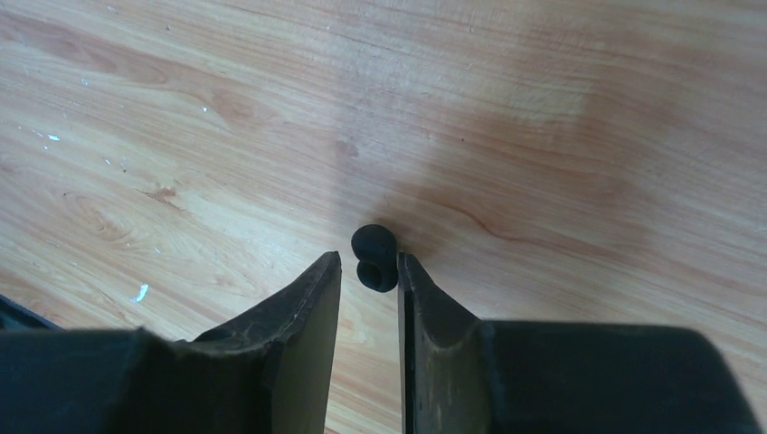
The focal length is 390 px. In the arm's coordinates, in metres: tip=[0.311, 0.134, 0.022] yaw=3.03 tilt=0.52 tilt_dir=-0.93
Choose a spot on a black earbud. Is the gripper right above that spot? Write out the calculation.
Black earbud: at (374, 240)
Where the gripper would land: (364, 261)
Error right in the picture ~ 0.003 m
Error up in the picture ~ 0.009 m
Picture right, in the arm's axes = (cos(yaw), sin(yaw)) = (cos(3.03), sin(3.03)) = (-0.994, 0.111)
Picture up, in the arm's axes = (-sin(yaw), cos(yaw)) = (-0.111, -0.994)
Move = error right * picture right + error up * picture up = 0.003 * (-0.994, 0.111) + 0.009 * (-0.111, -0.994) = (-0.004, -0.009) m
Target = tip + move = (0.311, 0.134) + (-0.004, -0.009) = (0.307, 0.125) m
Length of the move = sqrt((-0.004)**2 + (-0.009)**2) = 0.010 m
Lined up (within 0.02 m)? 0.010 < 0.02, so yes
